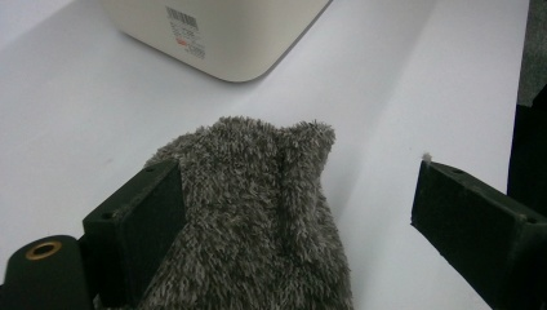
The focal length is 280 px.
What's the depth of point (214, 16) in this frame?
a: 7 inches b: 11 inches
Answer:
a
Which of these two is further from the camera: point (493, 185), point (301, 217)?
a: point (493, 185) b: point (301, 217)
Answer:
a
Range to point (109, 289)?
a: 4 inches b: 6 inches c: 3 inches
Answer:
c
Find the distance between point (111, 208) and the camera.
a: 5 inches b: 3 inches
Answer:
b
Checking: how far is point (87, 48) from my camera right now?
a: 21 inches b: 10 inches
Answer:
b
Estimate the real-world distance between point (214, 16) and point (408, 247).
a: 14 inches b: 7 inches c: 27 inches
Answer:
b
I'd like the distance from the camera to point (408, 247).
a: 14 inches b: 27 inches c: 7 inches d: 3 inches
Answer:
c
How far off is point (301, 217) from point (87, 48)?
a: 43 inches b: 26 inches c: 16 inches d: 10 inches
Answer:
d
